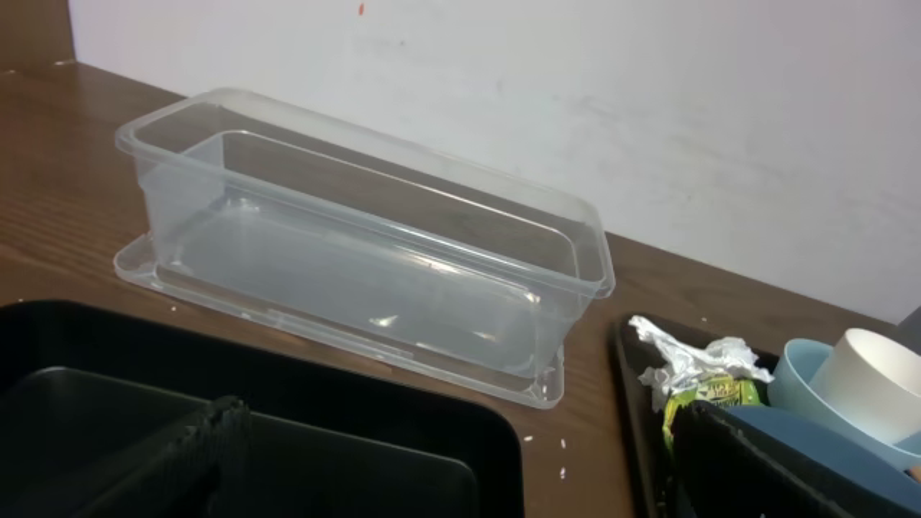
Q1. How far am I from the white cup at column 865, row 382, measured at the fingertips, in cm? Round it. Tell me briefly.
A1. The white cup at column 865, row 382 is 38 centimeters away.

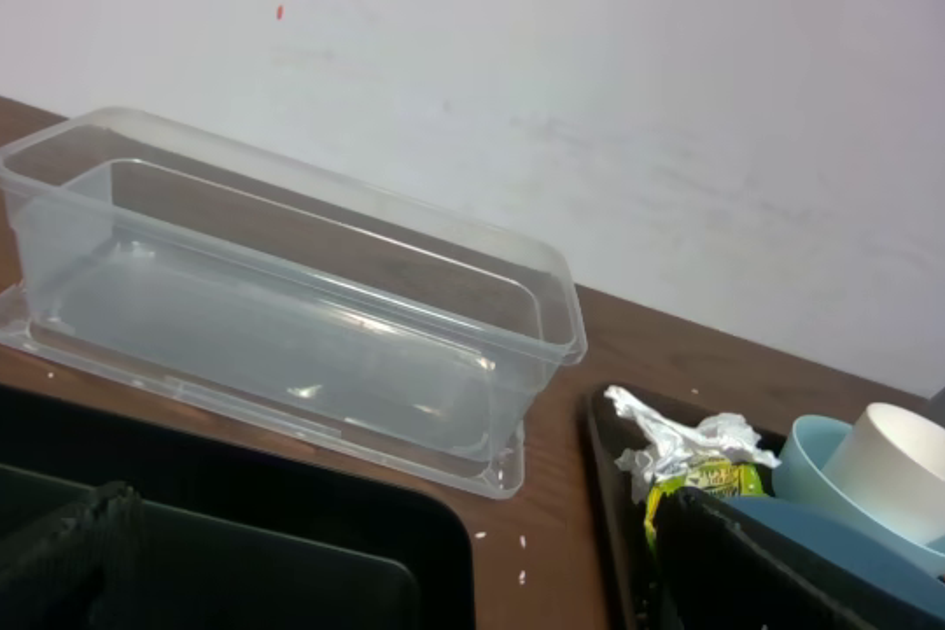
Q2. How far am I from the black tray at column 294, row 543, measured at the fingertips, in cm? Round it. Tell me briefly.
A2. The black tray at column 294, row 543 is 19 centimeters away.

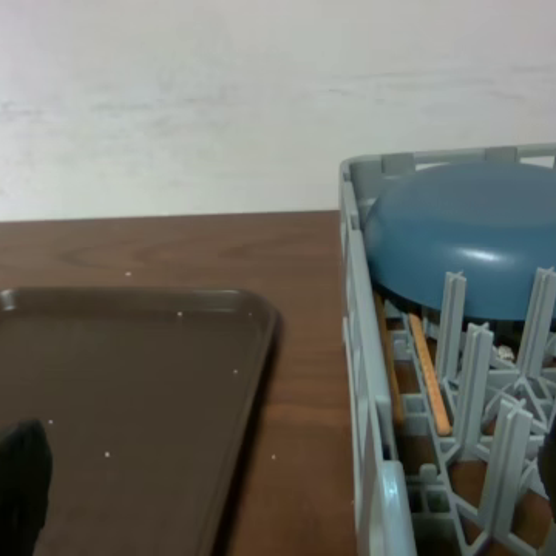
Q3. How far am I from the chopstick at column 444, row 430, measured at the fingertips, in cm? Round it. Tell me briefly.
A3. The chopstick at column 444, row 430 is 21 centimeters away.

